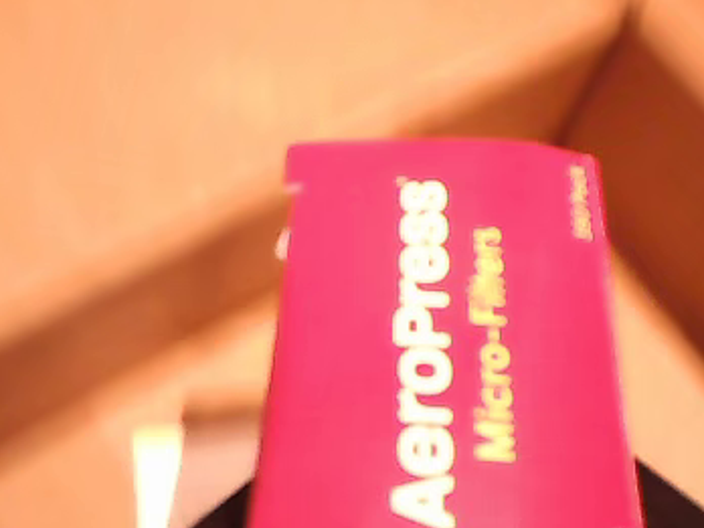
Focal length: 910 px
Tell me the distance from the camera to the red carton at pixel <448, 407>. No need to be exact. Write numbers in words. Nine centimetres
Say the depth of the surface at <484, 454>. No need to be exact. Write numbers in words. Nine centimetres
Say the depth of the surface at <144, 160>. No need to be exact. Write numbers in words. Twenty-one centimetres
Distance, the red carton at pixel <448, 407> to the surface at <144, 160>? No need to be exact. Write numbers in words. Fourteen centimetres
